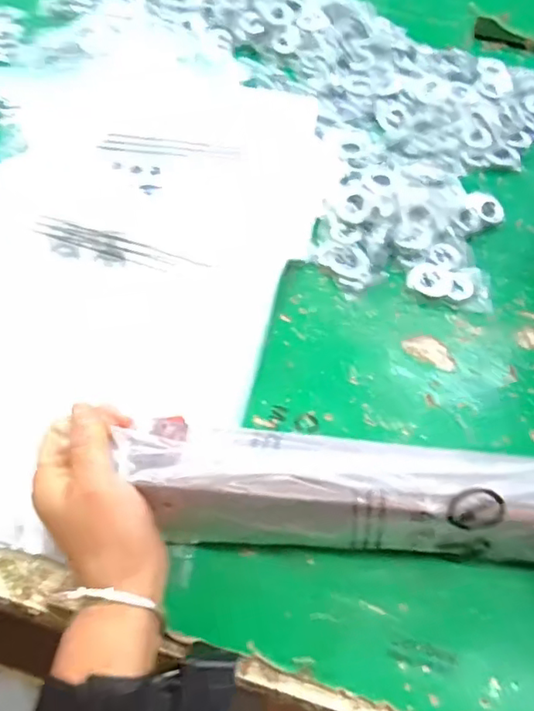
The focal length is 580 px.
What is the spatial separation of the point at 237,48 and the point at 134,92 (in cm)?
15.7

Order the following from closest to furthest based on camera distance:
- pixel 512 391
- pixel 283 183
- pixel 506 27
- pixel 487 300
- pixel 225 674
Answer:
1. pixel 225 674
2. pixel 512 391
3. pixel 487 300
4. pixel 283 183
5. pixel 506 27

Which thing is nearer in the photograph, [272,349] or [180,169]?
[272,349]

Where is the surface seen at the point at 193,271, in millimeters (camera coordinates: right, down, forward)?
(-66, -77, 531)

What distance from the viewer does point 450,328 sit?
1.663 feet

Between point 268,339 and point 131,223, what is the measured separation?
178 millimetres

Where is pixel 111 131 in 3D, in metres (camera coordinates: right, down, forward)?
(-0.169, -0.244, 0.636)

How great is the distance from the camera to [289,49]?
28.62 inches

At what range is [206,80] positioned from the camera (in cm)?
70.1

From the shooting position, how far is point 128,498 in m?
0.337

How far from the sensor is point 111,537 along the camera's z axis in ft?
1.080

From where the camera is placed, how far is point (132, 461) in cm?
35.1

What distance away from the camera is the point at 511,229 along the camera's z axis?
577 mm

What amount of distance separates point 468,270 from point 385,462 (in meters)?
0.253

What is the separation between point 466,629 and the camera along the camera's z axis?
1.242 feet

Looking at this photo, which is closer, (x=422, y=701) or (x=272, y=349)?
(x=422, y=701)

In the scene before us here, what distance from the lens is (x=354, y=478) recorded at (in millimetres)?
345

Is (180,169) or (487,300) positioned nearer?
(487,300)

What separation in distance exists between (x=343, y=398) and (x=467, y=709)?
22.2cm

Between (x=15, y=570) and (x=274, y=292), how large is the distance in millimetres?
290

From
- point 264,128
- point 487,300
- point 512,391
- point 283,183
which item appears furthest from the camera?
point 264,128

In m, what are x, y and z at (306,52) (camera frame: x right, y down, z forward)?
(0.050, -0.379, 0.718)

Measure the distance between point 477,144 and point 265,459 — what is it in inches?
18.04
